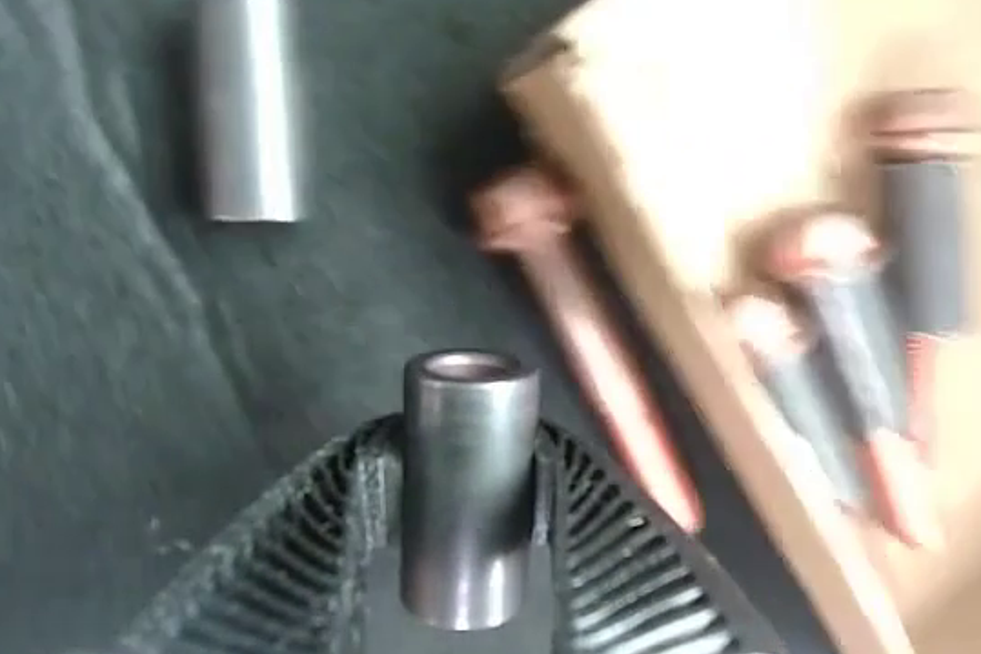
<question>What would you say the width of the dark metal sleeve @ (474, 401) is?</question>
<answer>2.0cm</answer>
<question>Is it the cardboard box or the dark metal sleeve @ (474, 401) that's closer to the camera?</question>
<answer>the dark metal sleeve</answer>
